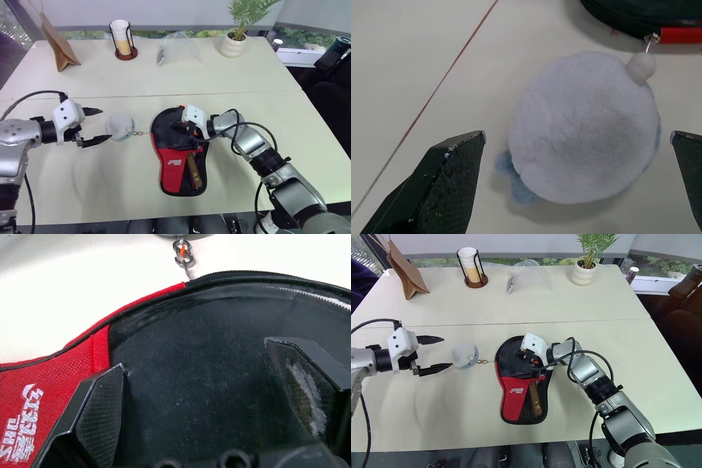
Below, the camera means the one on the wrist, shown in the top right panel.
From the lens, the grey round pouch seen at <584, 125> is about 12.5 cm away.
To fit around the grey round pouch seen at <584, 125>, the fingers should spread 7.6 cm.
